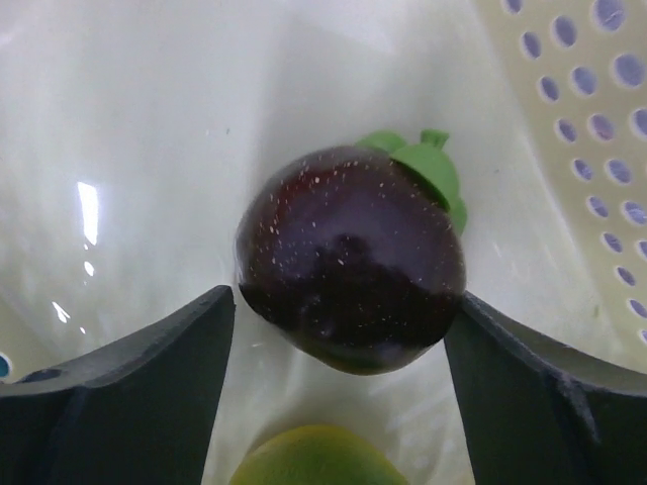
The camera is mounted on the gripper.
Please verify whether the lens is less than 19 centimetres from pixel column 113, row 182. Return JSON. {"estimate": true}
